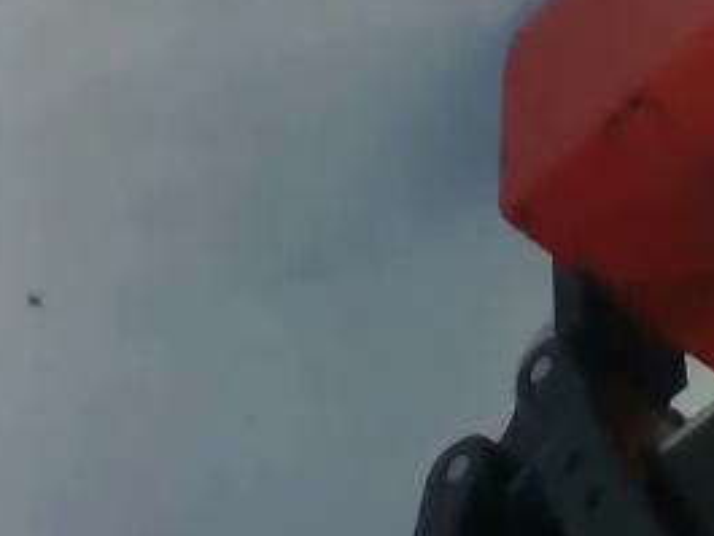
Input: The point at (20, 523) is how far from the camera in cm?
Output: 37.0 centimeters
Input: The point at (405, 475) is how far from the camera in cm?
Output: 34.8 centimeters
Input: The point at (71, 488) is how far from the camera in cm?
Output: 36.0 centimeters
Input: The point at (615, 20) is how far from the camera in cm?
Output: 24.6 centimeters
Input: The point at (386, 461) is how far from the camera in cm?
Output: 34.6 centimeters
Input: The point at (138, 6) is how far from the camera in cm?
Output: 28.2 centimeters
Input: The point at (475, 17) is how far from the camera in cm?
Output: 27.5 centimeters
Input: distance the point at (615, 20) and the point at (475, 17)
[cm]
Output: 3.5 centimeters
